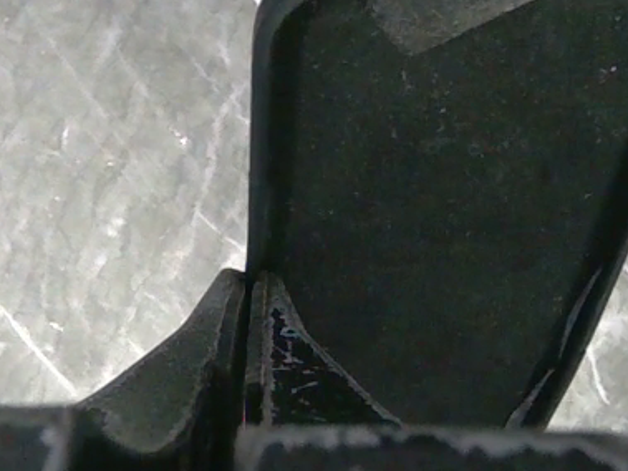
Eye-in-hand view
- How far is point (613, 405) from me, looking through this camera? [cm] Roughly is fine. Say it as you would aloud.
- twenty-six centimetres
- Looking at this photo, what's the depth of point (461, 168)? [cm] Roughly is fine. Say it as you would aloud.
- thirteen centimetres
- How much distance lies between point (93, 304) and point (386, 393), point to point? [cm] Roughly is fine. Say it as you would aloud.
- eleven centimetres
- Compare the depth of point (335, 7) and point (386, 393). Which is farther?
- point (386, 393)
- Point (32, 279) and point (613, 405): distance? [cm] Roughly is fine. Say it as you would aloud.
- twenty-one centimetres
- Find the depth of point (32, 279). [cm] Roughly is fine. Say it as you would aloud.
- twenty-three centimetres
